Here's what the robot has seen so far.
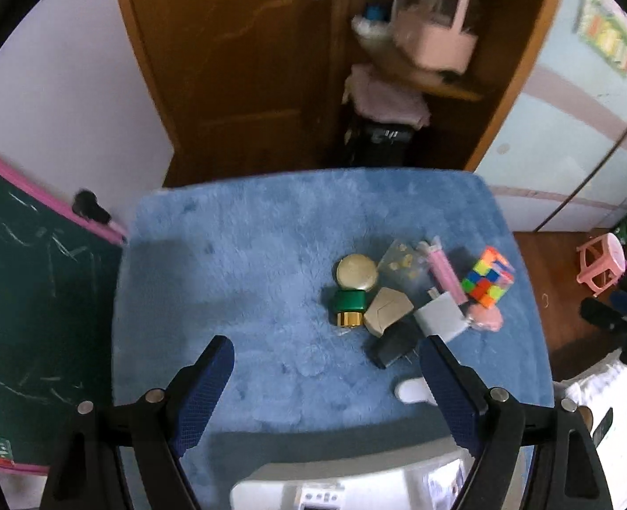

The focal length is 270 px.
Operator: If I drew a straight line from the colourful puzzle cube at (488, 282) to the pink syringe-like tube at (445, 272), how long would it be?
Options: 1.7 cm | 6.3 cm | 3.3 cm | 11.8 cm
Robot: 6.3 cm
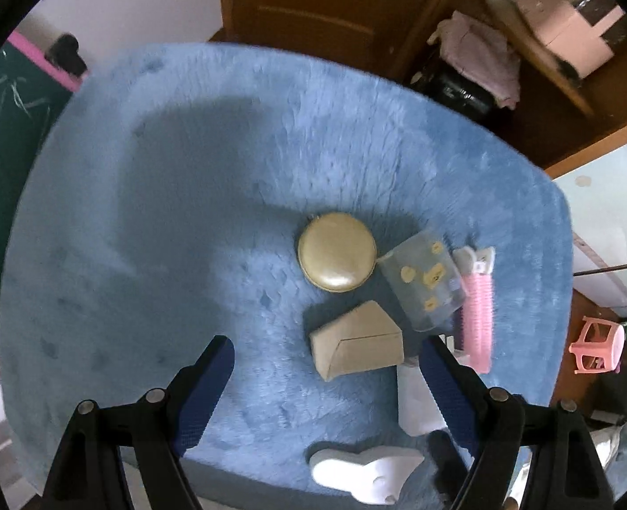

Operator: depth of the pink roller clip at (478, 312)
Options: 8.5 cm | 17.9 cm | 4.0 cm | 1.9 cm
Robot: 17.9 cm
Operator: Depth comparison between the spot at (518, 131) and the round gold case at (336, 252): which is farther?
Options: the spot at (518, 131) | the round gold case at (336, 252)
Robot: the spot at (518, 131)
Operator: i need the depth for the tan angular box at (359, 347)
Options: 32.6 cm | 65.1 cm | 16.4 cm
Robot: 16.4 cm
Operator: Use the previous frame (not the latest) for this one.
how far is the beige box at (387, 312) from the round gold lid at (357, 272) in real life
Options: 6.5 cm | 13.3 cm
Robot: 6.5 cm
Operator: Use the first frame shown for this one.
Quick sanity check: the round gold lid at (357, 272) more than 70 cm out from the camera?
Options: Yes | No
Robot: No
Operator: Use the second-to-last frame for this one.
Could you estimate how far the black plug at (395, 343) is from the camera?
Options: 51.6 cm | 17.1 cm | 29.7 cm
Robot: 29.7 cm
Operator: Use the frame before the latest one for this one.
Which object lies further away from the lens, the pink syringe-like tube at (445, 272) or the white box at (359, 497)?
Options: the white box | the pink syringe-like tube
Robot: the pink syringe-like tube
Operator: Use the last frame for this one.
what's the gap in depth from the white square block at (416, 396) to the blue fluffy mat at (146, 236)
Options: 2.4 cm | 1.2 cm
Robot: 2.4 cm
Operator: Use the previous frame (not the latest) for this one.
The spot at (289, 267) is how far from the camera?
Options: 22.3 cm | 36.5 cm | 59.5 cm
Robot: 36.5 cm
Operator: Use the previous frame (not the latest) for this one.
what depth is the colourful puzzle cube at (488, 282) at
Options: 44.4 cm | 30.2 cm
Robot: 30.2 cm
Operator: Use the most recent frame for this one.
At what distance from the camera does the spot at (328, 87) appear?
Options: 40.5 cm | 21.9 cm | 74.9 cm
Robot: 21.9 cm
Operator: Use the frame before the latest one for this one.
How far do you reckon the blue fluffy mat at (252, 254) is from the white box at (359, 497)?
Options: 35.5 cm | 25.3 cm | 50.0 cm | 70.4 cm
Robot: 35.5 cm
